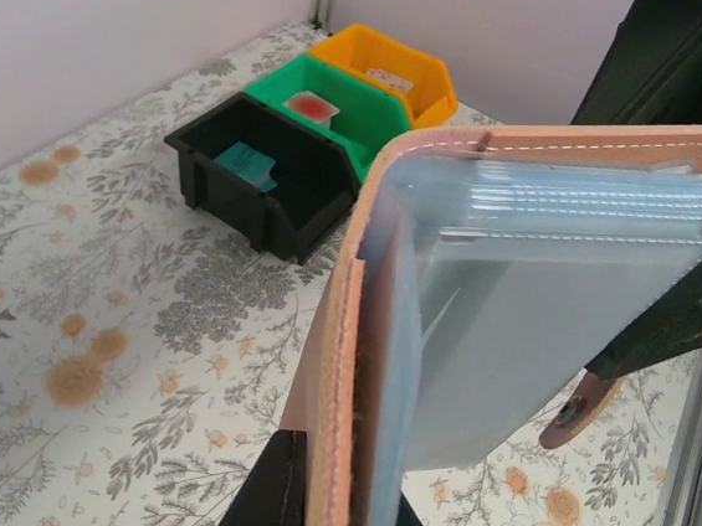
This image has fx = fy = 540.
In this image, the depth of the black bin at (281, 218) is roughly 49.8 centimetres.
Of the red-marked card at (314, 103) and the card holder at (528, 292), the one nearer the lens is the card holder.
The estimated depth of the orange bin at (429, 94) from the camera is 73.5 centimetres.
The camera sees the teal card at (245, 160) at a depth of 60.7 centimetres.
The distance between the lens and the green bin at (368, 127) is 67.0 centimetres.
